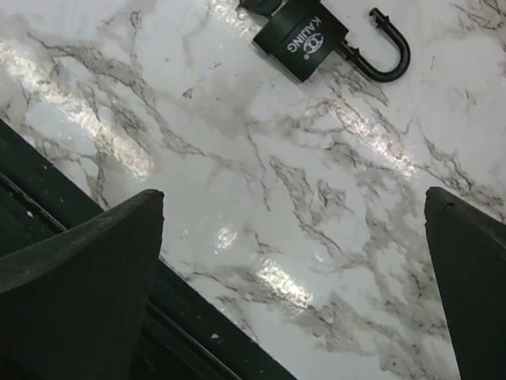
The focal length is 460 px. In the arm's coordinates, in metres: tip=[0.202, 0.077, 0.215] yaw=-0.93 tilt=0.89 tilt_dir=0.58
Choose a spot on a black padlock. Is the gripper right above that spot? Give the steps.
Black padlock: pixel (303, 33)
Going straight down, the gripper lands at: (284, 165)
Error right in the image ≈ 0.015 m
Error up in the image ≈ 0.096 m
Image right, in the arm's axes = (cos(yaw), sin(yaw)) = (cos(-0.93), sin(-0.93)) = (0.598, -0.802)
Image up, in the arm's axes = (-sin(yaw), cos(yaw)) = (0.802, 0.598)
Move = error right · image right + error up · image up = 0.015 · (0.598, -0.802) + 0.096 · (0.802, 0.598) = (0.086, 0.045) m
Goal = tip + move = (0.202, 0.077) + (0.086, 0.045) = (0.288, 0.122) m
Length of the move = √(0.086² + 0.045²) = 0.097 m
Lined up (within 0.02 m)? 0.097 ≥ 0.02, so no
